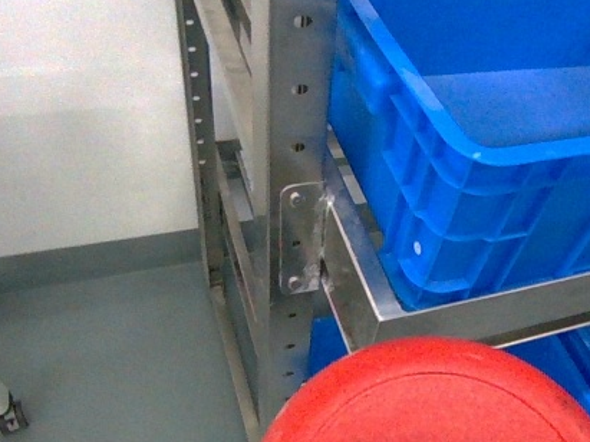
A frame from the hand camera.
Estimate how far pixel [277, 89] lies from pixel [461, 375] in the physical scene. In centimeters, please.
39
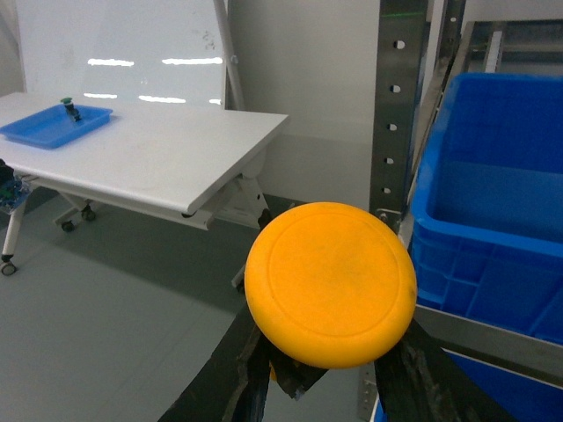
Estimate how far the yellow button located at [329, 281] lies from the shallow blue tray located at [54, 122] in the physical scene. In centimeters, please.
148
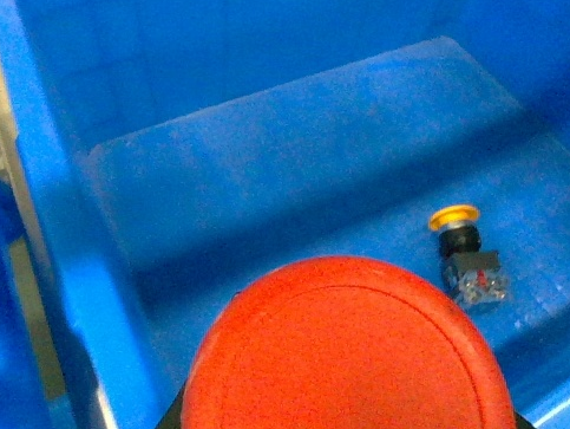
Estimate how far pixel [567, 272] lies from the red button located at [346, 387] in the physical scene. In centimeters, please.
39
